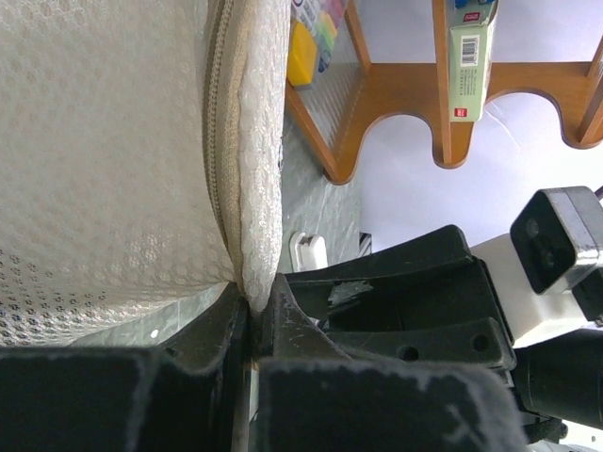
What distance separates the closed zipper at x=222, y=141 from the camera? I need it in cm. Just the number. Answer 'null' if you can't see it.
=> 11.2
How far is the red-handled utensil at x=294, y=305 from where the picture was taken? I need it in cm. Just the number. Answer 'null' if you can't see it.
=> null
